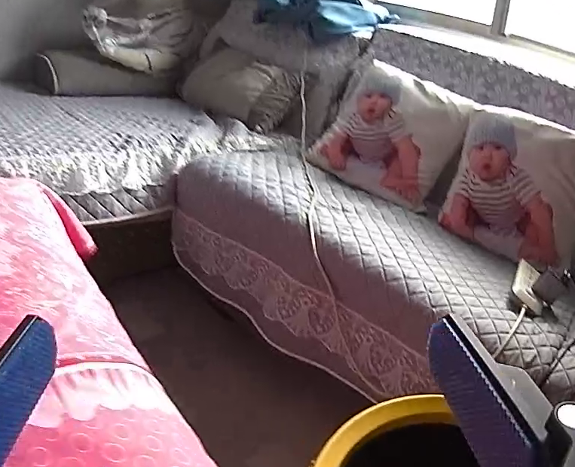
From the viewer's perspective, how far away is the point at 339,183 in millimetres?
1259

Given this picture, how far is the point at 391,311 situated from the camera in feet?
2.655

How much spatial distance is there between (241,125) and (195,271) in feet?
1.825

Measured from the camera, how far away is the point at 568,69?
1.342 m

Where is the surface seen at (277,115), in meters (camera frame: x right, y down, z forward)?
(-0.032, -0.412, 1.590)

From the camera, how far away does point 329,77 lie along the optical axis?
158.7 cm

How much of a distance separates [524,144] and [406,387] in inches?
26.70

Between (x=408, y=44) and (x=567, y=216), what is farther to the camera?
(x=408, y=44)

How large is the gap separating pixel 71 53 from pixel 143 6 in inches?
13.64

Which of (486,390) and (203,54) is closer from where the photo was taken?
(486,390)

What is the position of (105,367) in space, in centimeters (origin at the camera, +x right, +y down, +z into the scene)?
(-13.6, 10.5, 32.3)

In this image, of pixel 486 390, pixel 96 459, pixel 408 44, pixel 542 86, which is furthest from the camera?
pixel 408 44

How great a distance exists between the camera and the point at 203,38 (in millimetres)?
1946

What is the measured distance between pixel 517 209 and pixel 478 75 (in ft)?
1.655

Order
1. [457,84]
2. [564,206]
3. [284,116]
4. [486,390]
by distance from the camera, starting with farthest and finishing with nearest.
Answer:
[284,116]
[457,84]
[564,206]
[486,390]

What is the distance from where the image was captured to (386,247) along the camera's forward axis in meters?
0.922

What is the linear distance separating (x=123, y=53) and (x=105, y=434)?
171.1 cm

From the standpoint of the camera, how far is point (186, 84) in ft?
5.888

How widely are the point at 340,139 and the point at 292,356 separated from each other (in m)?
0.652

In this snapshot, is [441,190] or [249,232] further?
[441,190]

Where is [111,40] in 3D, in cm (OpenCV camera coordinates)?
(-68.3, -74.9, 160.1)

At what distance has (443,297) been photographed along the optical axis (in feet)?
2.582

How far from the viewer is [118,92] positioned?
1.671 meters
